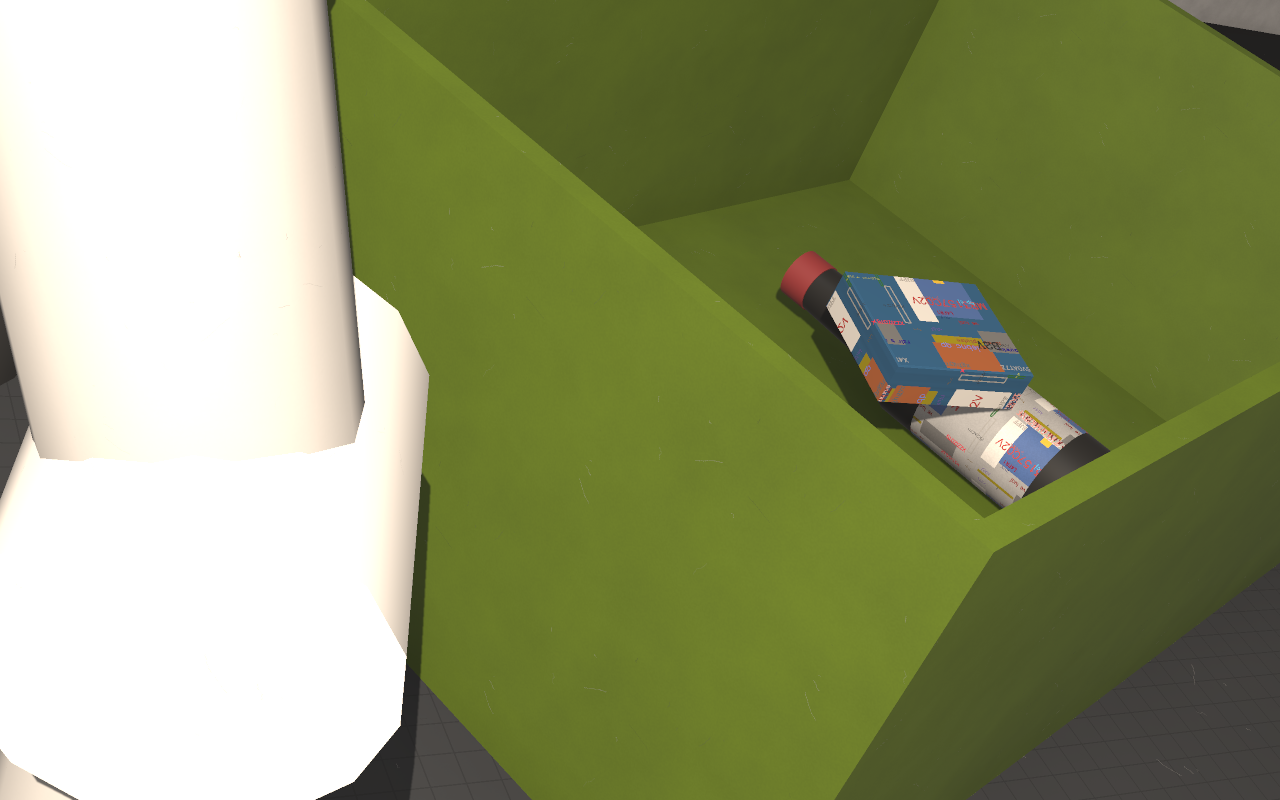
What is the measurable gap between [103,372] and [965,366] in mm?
583

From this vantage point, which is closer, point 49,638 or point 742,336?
point 49,638

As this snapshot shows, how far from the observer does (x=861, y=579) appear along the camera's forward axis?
20.80 inches

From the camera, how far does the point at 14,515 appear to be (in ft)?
1.236

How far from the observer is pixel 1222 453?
0.651m

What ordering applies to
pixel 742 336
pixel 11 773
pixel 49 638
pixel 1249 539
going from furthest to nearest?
pixel 1249 539 > pixel 742 336 > pixel 11 773 > pixel 49 638

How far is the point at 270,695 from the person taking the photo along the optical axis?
395 mm

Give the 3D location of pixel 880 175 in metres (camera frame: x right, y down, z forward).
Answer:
(0.166, -0.155, 1.187)

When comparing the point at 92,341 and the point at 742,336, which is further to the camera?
the point at 742,336

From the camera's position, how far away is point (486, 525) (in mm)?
638

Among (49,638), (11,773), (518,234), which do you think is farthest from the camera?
(518,234)

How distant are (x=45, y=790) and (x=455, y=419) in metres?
0.230

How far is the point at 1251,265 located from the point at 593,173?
0.401 meters

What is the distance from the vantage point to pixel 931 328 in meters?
0.889

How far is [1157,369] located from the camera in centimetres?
108.4

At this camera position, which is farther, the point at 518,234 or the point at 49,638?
the point at 518,234

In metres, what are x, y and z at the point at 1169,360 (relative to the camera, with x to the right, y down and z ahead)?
(0.332, -0.025, 1.078)

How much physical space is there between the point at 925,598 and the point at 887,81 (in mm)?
697

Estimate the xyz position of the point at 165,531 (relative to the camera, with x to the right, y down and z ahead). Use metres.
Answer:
(-0.101, 0.028, 0.365)

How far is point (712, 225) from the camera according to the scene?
1075mm

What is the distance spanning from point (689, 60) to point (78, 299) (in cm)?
65.1

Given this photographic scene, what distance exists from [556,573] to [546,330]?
3.53 inches

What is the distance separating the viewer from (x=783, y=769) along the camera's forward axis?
0.567 metres
